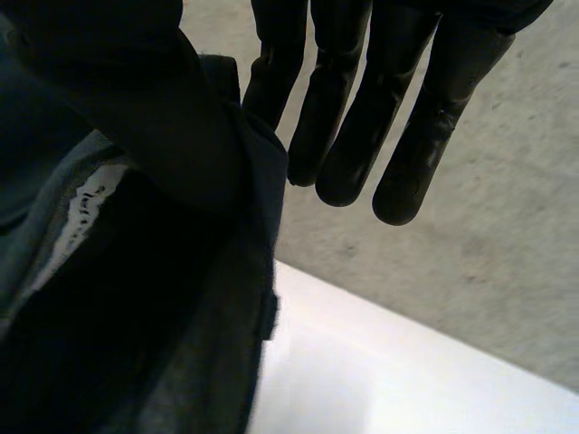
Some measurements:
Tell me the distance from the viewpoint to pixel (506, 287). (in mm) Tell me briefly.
Approximately 563 mm.
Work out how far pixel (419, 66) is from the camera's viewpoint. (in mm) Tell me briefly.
Around 555 mm.
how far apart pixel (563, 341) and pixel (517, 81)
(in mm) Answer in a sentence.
They're about 403 mm apart.
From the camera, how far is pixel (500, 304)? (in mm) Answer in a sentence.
It's roughly 570 mm from the lens.
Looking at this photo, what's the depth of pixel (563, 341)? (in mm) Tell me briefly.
Maybe 547 mm.
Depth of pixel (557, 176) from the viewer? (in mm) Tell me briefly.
Around 518 mm.
